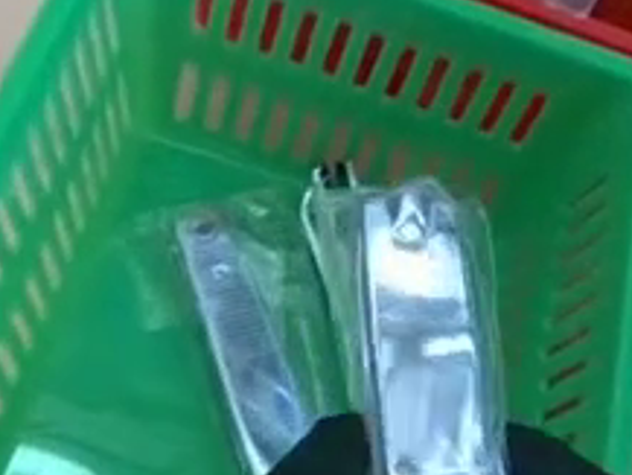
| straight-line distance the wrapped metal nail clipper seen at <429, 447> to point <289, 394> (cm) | 9.7 |
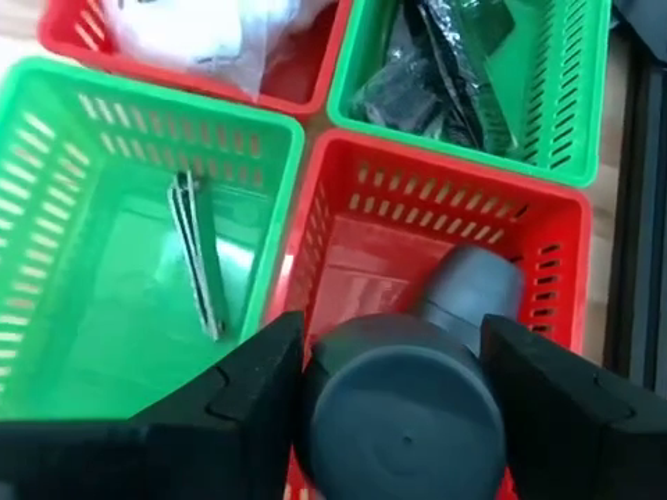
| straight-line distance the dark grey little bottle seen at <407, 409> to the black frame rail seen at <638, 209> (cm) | 21.4 |
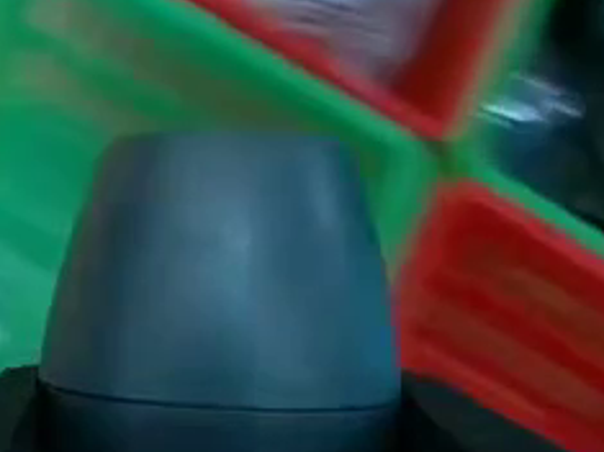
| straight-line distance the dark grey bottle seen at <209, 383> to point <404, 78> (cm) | 13.9 |
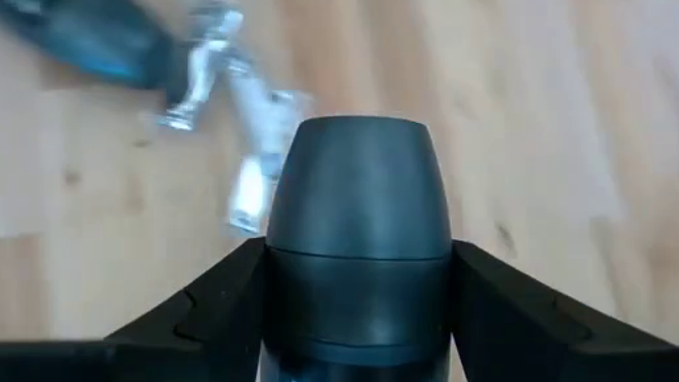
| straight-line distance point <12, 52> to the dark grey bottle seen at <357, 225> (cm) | 23.5 |
